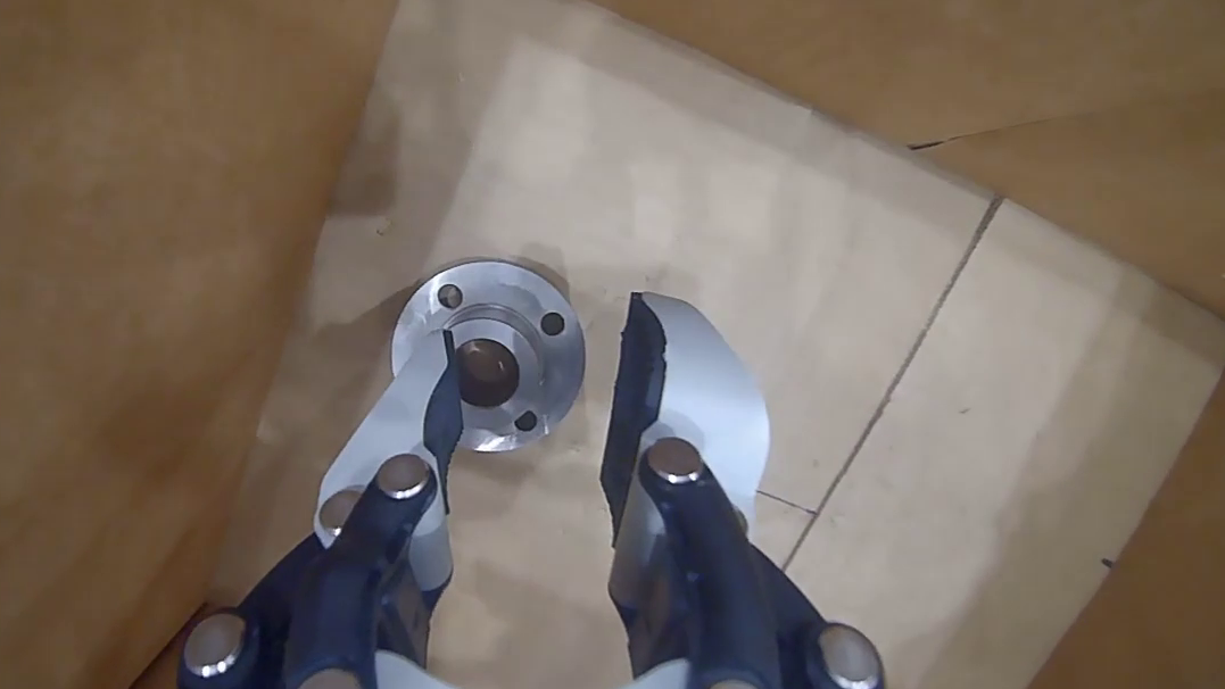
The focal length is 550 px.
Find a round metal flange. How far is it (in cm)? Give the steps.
Position in the image: (516, 332)
Edges: (428, 280), (560, 421)
Size in the image = sqrt((560 - 428)^2 + (421 - 280)^2) = 193 px
Physical size: about 5.5 cm
Distance from the camera = focal length * physical size / size in the image = 550 * 5.5 / 193 = 15.7 cm
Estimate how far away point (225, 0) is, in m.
0.082
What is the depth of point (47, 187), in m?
0.065
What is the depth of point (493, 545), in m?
0.179
